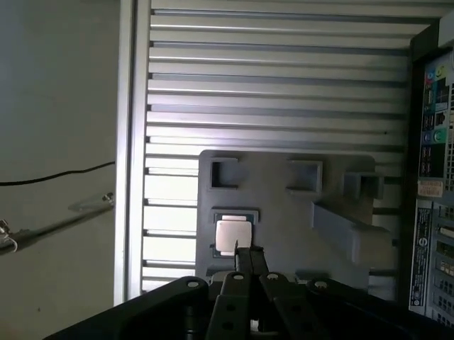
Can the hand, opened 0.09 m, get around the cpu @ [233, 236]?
yes
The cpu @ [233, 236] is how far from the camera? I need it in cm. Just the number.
33.3
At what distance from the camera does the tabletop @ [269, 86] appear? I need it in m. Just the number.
0.348
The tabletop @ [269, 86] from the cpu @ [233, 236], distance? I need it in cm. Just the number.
18.9
